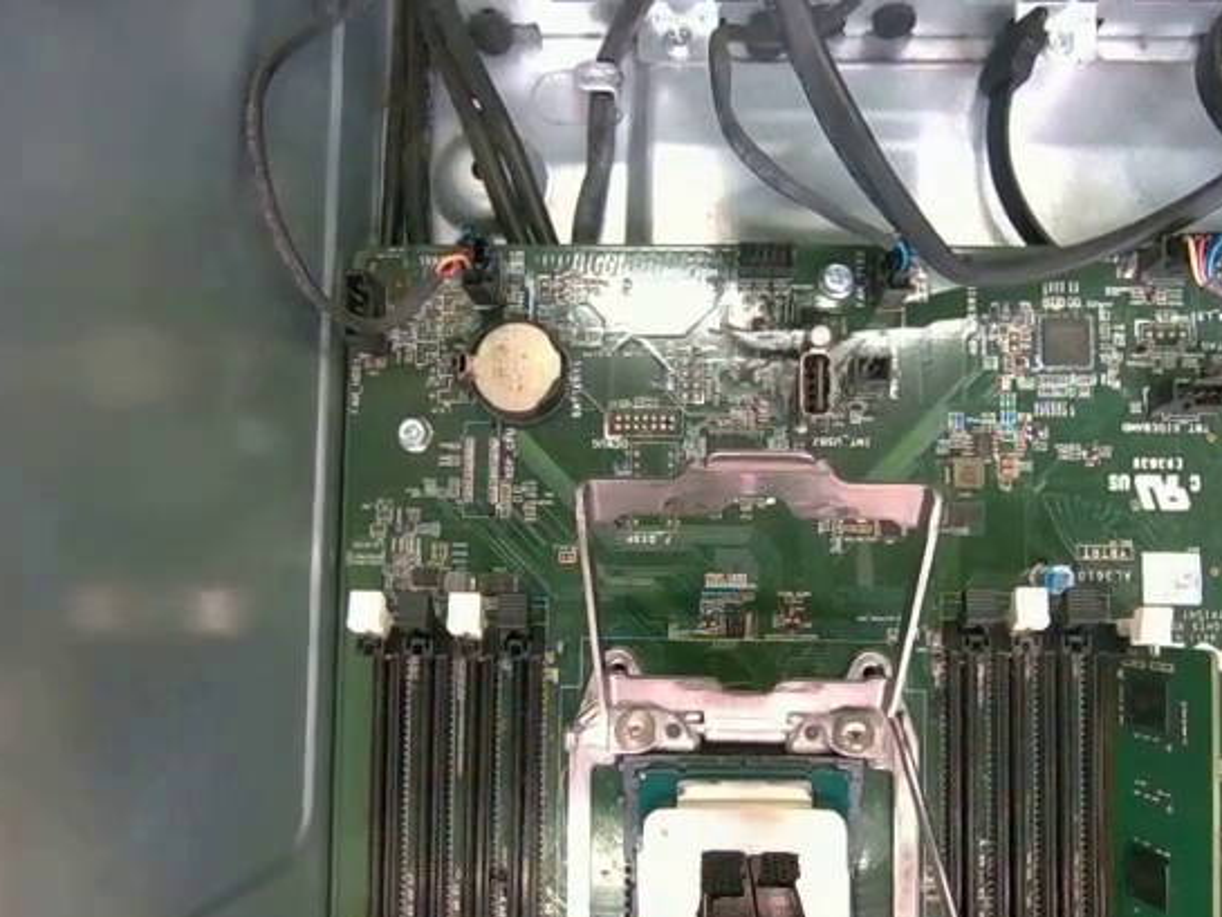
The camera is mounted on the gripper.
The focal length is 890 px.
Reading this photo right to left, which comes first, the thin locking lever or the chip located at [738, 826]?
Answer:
the thin locking lever
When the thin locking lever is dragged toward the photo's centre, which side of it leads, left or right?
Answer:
left
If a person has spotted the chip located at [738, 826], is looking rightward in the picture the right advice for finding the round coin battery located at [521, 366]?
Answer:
no
